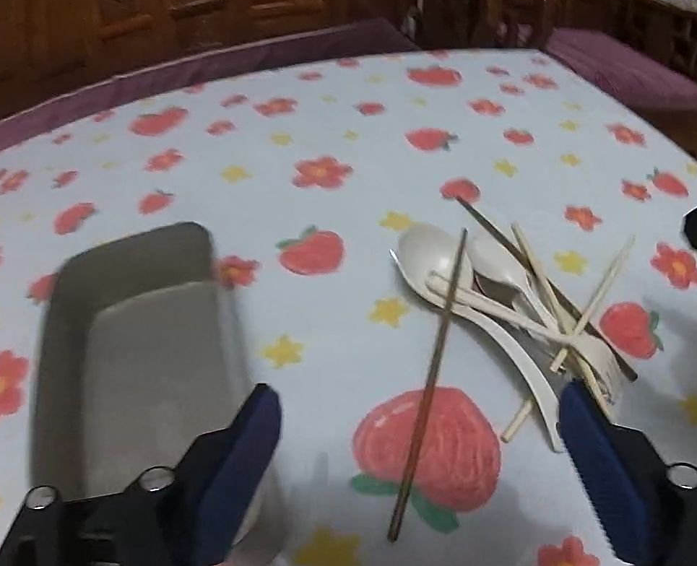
Q1. Which is at less depth: the surface at 565,63 or the surface at 692,442?
A1. The surface at 692,442.

Q2. At what distance from the camera does the surface at 674,97 appear? Report lengths in cm.
A2. Approx. 82.2 cm.

Q3. depth from camera for the surface at 557,503
Report lengths in cm.
A3. Approx. 19.3 cm.

Q4. Estimate how far from the lens the surface at 421,49 is. Report lengths in cm.
A4. Approx. 101.0 cm.

Q5. Work out how far the surface at 112,417 is from the surface at 692,442. Report lengths in cm.
A5. Approx. 36.1 cm.

Q6. Is the gap between the camera and the surface at 112,417 smaller than 10 cm?
A6. No.

